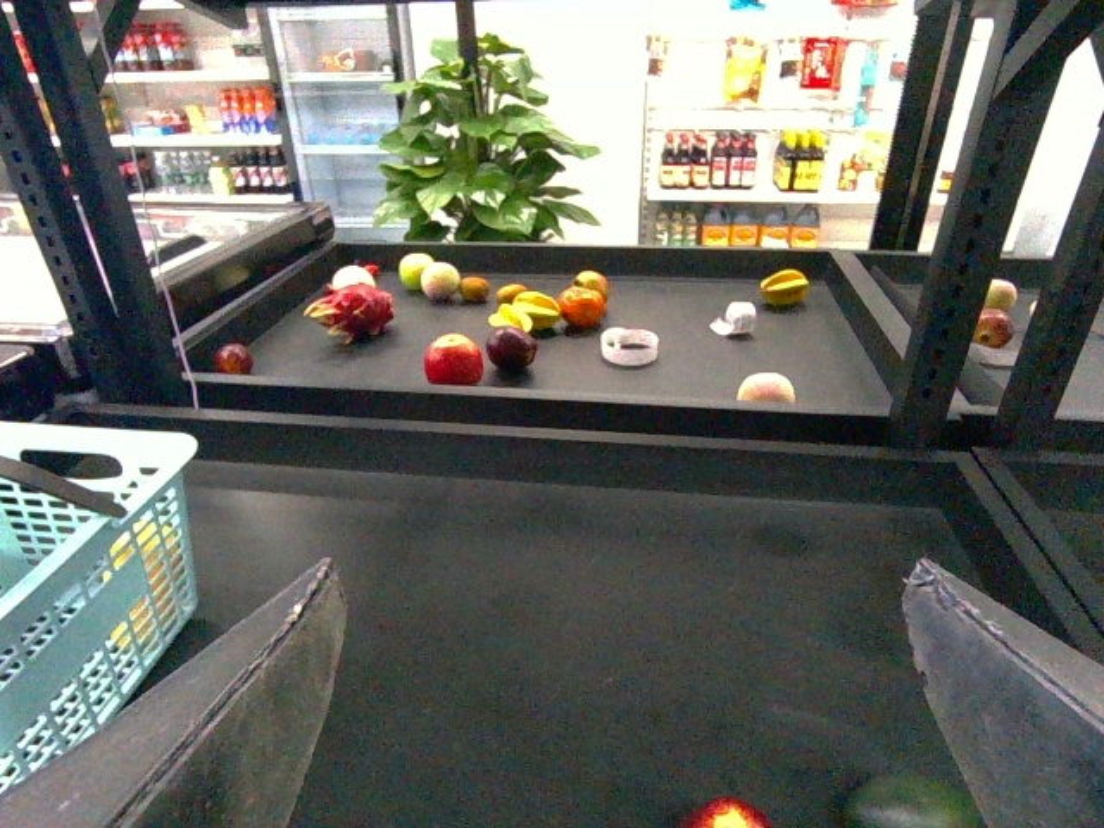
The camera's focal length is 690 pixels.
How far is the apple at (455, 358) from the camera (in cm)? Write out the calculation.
Actual size ≈ 8.9 cm
Endpoints: (425, 358), (482, 358)
Size in the image = 482 - 425 = 57 px
Distance = focal length × actual size / size in the image = 690 × 8.9 / 57 = 107.7 cm
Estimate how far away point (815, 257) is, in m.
1.451
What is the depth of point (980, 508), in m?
0.717
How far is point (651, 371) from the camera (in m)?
1.118
